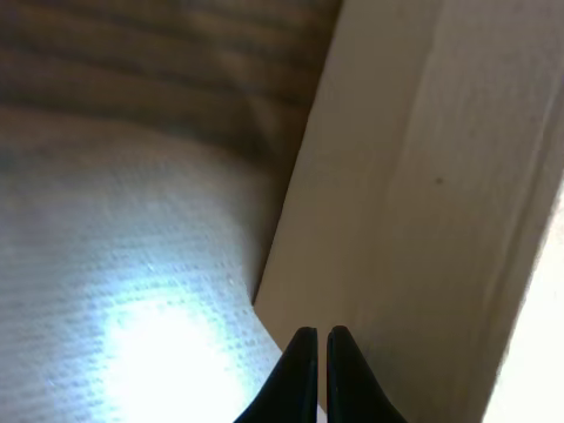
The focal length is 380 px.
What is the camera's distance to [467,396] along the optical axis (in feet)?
0.22

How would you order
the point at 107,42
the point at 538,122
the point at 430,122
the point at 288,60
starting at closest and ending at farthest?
1. the point at 538,122
2. the point at 430,122
3. the point at 107,42
4. the point at 288,60

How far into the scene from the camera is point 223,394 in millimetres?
168

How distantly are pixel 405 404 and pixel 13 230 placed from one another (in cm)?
12.1

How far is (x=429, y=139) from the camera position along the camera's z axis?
0.274 feet

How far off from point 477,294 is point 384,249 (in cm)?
2.5

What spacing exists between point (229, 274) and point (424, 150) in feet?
0.32

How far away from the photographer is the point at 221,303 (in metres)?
0.16

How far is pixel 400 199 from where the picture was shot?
0.288 feet

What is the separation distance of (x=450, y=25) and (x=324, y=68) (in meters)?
0.07

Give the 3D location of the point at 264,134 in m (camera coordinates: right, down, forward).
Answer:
(-0.006, -0.029, 0.146)

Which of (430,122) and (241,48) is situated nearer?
(430,122)

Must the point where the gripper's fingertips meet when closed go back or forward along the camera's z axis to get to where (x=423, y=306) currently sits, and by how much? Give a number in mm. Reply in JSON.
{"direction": "back", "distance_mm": 19}

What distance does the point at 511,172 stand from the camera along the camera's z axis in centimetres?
6.6

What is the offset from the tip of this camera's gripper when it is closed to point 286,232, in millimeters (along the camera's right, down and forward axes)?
(-7, -26, 49)

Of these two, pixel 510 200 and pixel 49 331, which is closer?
pixel 510 200

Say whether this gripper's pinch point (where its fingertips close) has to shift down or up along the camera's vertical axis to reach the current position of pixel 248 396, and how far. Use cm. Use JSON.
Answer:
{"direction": "down", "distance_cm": 5.0}

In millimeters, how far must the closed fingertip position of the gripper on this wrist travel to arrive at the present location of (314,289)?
23

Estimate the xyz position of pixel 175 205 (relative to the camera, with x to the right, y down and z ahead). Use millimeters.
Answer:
(-37, -2, 140)

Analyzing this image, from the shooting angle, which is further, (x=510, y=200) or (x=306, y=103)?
(x=306, y=103)

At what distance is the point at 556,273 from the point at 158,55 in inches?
4.87

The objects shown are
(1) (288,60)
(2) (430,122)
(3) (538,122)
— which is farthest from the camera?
(1) (288,60)

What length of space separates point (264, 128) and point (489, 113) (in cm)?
8.8

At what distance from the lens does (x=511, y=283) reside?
2.46 inches

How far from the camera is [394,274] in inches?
3.32

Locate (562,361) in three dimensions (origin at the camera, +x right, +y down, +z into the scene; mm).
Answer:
(55, 29, 69)

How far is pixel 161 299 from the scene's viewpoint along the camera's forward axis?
0.15 m
